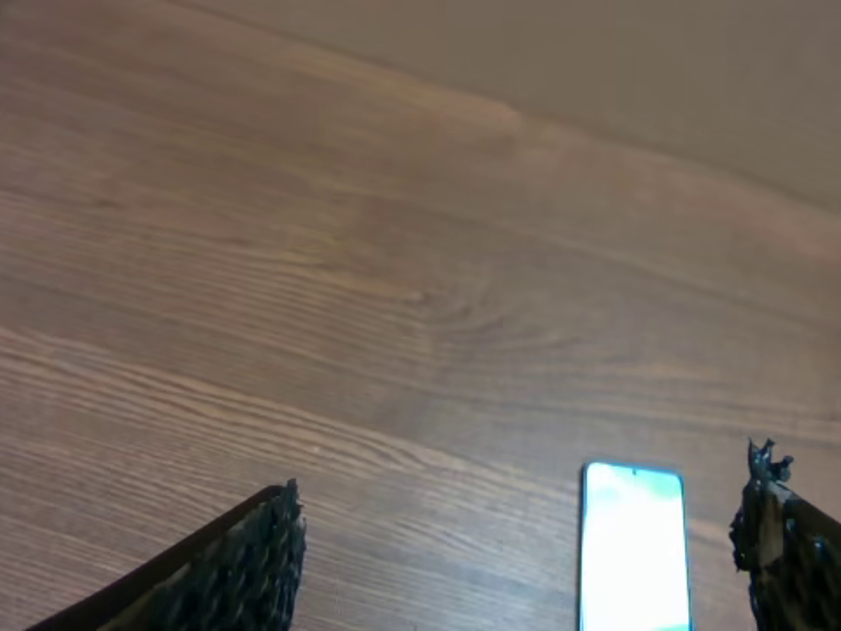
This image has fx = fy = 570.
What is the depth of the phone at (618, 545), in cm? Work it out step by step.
Physical span ≈ 7.8 cm
Edge pixels: (580, 545), (687, 545)
Apparent span = 687 - 580 = 107 px
Depth = focal length · physical span / apparent span = 570 · 7.8 / 107 = 41.6 cm
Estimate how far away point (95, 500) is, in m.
0.352
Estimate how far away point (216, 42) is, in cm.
57.2
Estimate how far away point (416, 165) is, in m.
0.537
